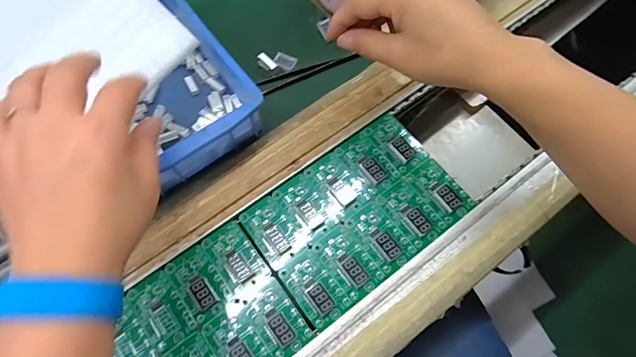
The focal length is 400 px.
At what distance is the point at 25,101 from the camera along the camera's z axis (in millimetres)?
219

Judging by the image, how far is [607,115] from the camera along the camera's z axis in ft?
0.809

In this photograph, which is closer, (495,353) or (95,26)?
(95,26)

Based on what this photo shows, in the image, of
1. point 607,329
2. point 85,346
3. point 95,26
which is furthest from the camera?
point 607,329

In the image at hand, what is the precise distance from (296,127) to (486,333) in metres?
0.356

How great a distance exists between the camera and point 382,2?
269 millimetres

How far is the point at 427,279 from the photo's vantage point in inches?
13.20

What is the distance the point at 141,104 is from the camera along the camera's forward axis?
392 millimetres

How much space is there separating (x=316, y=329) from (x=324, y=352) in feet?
0.069

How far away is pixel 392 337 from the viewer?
1.049 feet

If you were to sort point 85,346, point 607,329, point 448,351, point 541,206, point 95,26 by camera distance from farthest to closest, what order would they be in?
1. point 607,329
2. point 448,351
3. point 541,206
4. point 95,26
5. point 85,346

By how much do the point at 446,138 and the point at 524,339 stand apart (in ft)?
2.642

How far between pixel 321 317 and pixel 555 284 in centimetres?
101.2

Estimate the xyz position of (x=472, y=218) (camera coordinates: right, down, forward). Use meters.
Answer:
(0.140, 0.036, 0.360)

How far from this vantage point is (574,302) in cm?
107.2

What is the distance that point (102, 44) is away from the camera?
1.030ft

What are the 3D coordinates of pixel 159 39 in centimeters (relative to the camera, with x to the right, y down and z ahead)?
(-12.5, -11.0, 31.4)

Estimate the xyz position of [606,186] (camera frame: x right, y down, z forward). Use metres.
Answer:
(0.199, 0.005, 0.274)

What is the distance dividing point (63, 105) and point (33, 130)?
2.0cm

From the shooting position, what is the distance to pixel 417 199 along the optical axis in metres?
0.372

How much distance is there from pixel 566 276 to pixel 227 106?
107.7cm

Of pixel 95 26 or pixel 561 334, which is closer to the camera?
pixel 95 26

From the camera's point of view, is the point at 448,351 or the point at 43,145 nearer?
the point at 43,145
